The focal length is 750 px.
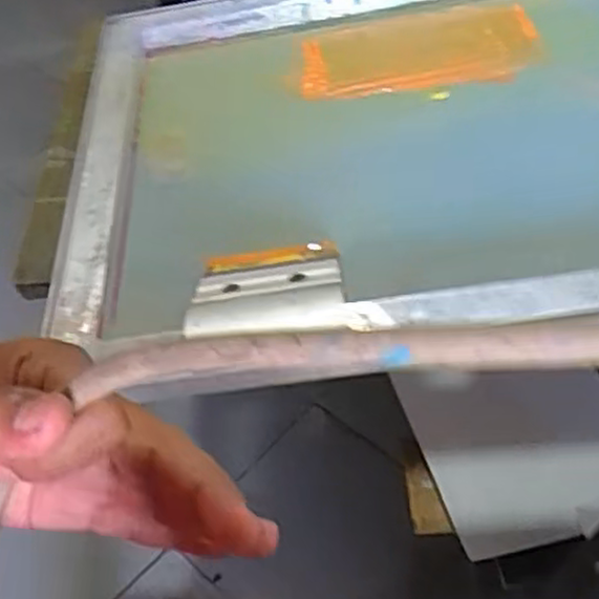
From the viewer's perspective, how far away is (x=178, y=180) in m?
0.645

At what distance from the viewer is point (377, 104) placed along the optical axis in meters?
0.664

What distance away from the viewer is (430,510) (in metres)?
1.116

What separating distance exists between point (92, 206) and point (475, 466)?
0.779 m

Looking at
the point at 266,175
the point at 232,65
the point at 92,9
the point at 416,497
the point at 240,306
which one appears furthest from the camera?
the point at 416,497

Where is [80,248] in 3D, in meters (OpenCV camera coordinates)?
(-0.161, -0.038, 0.548)

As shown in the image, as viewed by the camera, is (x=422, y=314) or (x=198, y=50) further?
(x=198, y=50)

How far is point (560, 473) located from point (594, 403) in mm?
113

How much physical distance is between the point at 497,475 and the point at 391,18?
694 mm

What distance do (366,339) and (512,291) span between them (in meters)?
0.333

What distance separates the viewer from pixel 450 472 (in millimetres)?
1147

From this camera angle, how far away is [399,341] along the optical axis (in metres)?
0.161

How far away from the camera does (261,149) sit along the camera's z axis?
0.665 m

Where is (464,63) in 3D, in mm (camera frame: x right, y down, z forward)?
(145, -209, 672)

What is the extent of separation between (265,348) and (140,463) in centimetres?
8.8

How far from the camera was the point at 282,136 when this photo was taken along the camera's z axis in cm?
66.7

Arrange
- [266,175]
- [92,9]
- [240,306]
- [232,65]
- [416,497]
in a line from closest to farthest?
[240,306] < [266,175] < [232,65] < [92,9] < [416,497]

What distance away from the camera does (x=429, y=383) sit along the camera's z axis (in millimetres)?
1191

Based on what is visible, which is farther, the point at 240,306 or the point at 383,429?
the point at 383,429

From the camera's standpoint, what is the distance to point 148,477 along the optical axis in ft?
0.789

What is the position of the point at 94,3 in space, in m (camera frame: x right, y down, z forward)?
(-0.243, -0.351, 0.882)

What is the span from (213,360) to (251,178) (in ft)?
1.575

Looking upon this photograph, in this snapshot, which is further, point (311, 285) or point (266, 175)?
point (266, 175)
